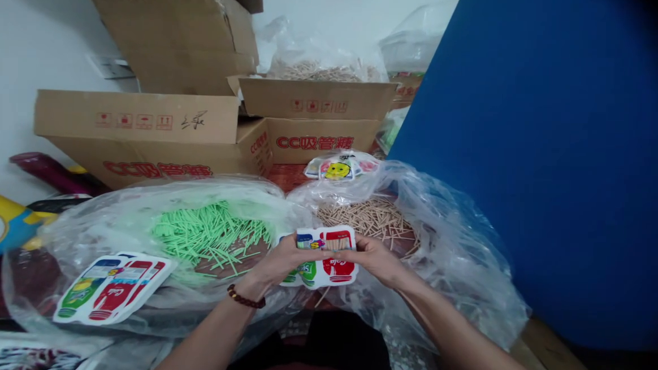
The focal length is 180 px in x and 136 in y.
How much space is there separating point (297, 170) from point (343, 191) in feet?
1.028

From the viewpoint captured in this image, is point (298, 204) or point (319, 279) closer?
point (319, 279)

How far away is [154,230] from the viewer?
1.233ft

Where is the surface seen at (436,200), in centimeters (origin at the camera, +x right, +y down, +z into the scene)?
(25.7, 5.0, 47.1)

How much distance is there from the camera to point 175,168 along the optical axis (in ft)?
1.403

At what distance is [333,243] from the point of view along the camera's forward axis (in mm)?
291

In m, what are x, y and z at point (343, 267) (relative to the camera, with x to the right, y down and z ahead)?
(0.023, 0.183, 0.295)

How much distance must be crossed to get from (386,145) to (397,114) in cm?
14.5

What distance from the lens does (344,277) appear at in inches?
11.79

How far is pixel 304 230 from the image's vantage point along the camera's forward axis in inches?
11.24

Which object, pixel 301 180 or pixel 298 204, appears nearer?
pixel 298 204

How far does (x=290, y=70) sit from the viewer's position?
0.537 metres

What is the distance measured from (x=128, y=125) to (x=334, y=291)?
0.661 metres

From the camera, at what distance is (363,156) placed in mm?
670

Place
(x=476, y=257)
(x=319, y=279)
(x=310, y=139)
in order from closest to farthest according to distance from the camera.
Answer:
(x=319, y=279) → (x=476, y=257) → (x=310, y=139)

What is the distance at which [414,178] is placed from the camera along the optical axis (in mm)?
484

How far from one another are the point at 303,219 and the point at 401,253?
0.270 meters

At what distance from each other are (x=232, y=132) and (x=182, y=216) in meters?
0.325

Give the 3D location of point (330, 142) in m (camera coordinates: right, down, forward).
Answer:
(0.002, -0.224, 0.716)

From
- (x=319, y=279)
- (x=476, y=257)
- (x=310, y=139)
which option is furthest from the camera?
(x=310, y=139)

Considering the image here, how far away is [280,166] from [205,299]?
2.053 ft

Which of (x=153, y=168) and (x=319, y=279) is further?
(x=153, y=168)

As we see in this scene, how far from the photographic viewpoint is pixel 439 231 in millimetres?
464
